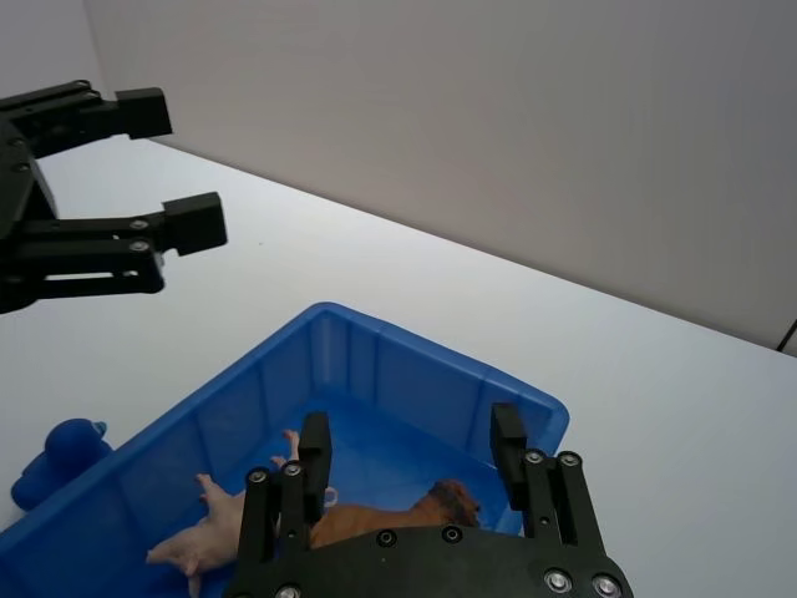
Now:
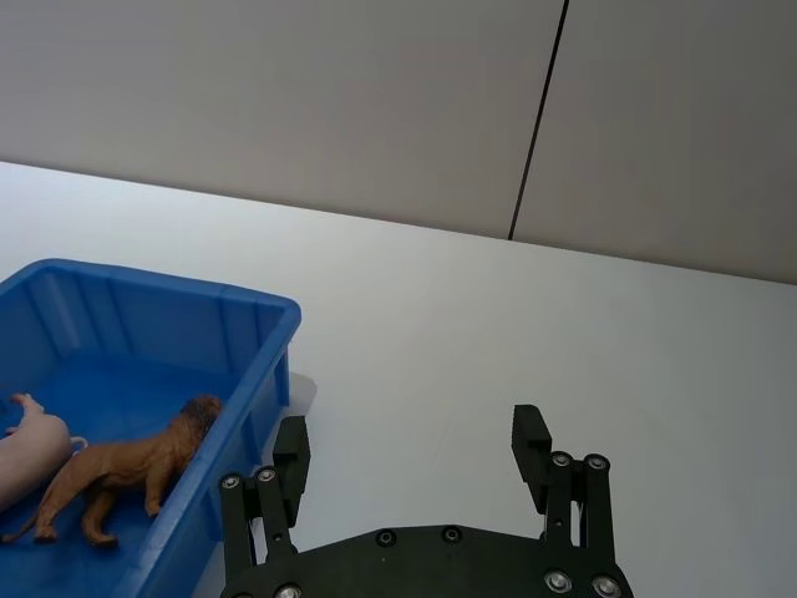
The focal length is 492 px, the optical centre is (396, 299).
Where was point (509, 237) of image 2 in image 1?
[779, 348]
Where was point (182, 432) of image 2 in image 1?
[431, 518]
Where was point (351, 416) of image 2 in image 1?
hidden
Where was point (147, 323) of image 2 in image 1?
[400, 381]
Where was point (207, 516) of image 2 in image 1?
out of view
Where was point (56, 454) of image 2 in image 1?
hidden
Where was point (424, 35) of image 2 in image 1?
[736, 114]
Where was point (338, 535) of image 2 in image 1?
out of view
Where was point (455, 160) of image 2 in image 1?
[734, 252]
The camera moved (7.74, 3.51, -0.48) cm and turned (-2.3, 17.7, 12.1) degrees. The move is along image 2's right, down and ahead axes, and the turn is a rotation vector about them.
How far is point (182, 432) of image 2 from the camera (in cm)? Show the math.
Same point in image 1: (431, 518)
Lens distortion: small
Corrected for the turn = (431, 518) rotated by (2.3, -17.7, -12.1) degrees = (322, 501)
Shift in x = 322 - 182 = 140 px
Pixels from centre = 322 - 396 = -74 px
Depth = (focal length * move right - pixels from centre * move ahead) / shift = (492 * 7.74 - (-74) * (-0.48)) / 140 = (3808.08 - 35.52) / 140 = 3772.56 / 140 = 26.9 cm
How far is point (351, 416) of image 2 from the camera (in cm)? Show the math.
Same point in image 1: hidden, so can't triangulate
Estimated depth: about 32.3 cm
